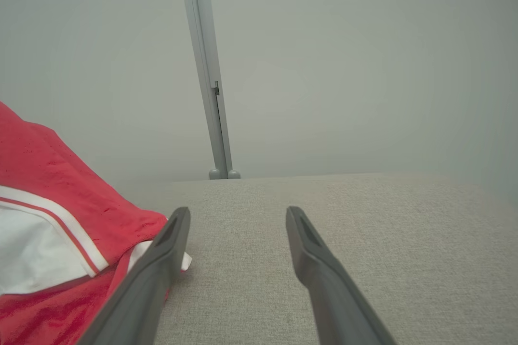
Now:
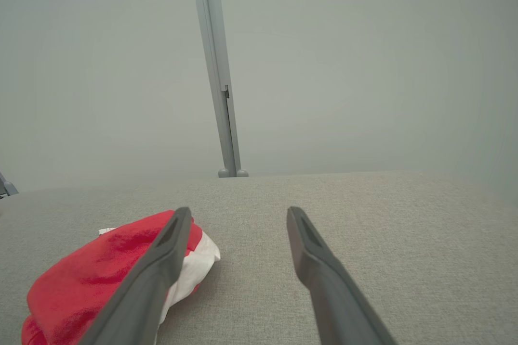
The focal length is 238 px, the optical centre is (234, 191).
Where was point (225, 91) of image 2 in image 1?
[215, 88]
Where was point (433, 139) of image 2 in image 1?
[431, 138]
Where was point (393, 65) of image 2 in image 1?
[390, 62]
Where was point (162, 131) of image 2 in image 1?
[150, 130]
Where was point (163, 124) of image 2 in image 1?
[150, 123]
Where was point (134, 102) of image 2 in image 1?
[119, 99]
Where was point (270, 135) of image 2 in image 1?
[262, 134]
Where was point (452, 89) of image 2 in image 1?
[450, 87]
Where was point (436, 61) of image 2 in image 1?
[434, 58]
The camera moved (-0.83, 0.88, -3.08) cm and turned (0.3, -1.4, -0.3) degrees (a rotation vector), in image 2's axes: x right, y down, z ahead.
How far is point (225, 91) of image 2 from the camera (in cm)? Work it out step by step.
Match in image 1: (215, 88)
Lens distortion: small
Corrected for the turn = (215, 88) rotated by (-0.3, 1.4, 0.3) degrees = (221, 90)
Shift in x = 221 - 225 = -4 px, too small to triangulate
Depth ≈ 67.1 cm
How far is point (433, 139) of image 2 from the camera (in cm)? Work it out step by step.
Match in image 1: (431, 138)
Lens distortion: small
Corrected for the turn = (431, 138) rotated by (-0.3, 1.4, 0.3) degrees = (441, 139)
Shift in x = 441 - 433 = 8 px, too small to triangulate
Depth ≈ 63.2 cm
